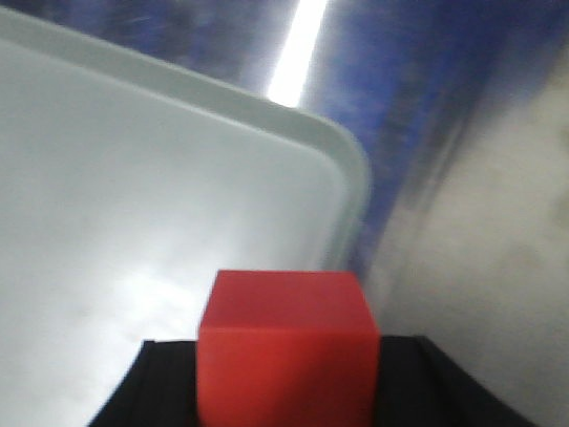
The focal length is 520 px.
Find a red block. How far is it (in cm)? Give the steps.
Location: (289, 343)
Endpoints: (197, 376), (374, 378)
Size in the image = sqrt((374 - 197)^2 + (378 - 376)^2) = 177 px
Real size: about 3.4 cm
Distance from the camera = focal length * real size / size in the image = 520 * 3.4 / 177 = 10.0 cm
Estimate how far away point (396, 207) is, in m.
0.251
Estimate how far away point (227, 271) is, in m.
0.126
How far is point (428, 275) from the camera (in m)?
0.246
